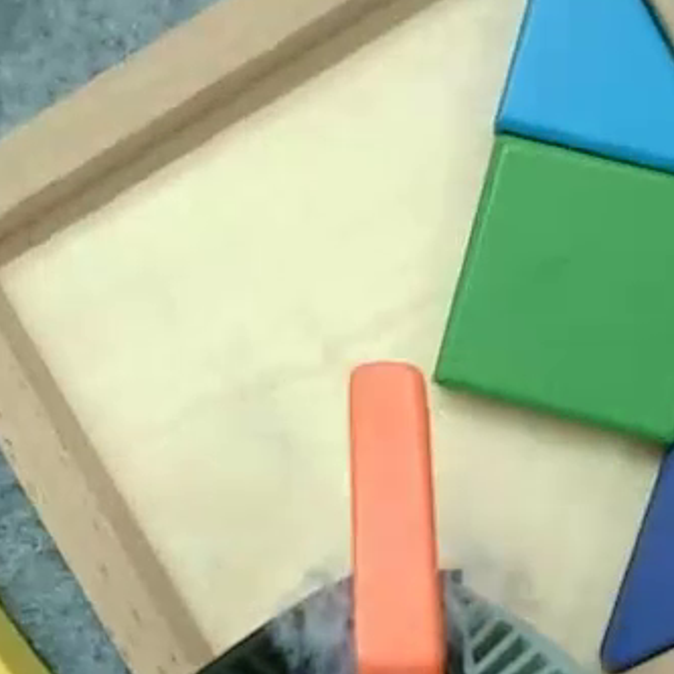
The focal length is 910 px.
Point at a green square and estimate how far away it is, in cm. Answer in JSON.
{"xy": [598, 258], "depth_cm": 12.3}
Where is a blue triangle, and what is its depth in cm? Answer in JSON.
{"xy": [598, 86], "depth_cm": 12.1}
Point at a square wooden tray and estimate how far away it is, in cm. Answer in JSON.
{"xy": [152, 280], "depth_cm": 13.4}
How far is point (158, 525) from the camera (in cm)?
13.7
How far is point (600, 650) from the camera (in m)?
0.132
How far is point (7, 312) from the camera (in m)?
0.137
